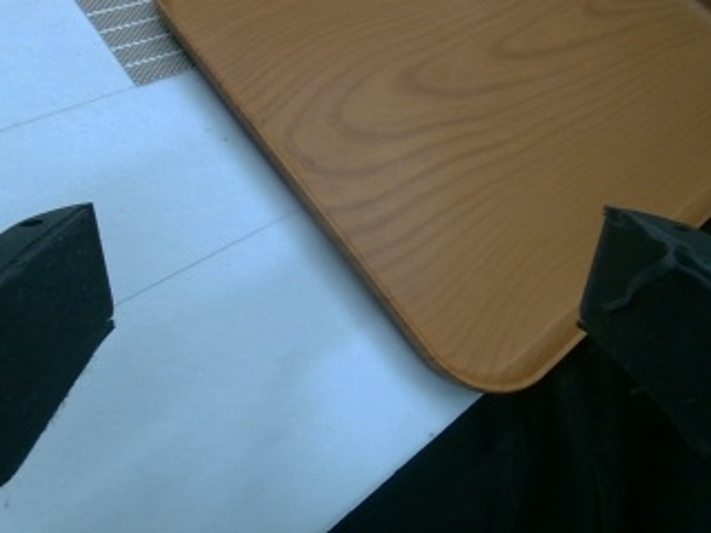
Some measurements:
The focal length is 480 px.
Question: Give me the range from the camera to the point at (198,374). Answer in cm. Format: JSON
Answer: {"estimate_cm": 16.8}

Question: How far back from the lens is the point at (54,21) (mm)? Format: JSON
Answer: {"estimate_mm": 215}

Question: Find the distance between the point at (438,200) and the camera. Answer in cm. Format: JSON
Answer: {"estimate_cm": 23.1}

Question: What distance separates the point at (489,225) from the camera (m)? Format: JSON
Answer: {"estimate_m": 0.233}

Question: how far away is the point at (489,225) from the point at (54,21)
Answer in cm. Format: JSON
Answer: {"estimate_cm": 22.8}

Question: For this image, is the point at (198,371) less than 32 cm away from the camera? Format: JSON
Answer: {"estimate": true}

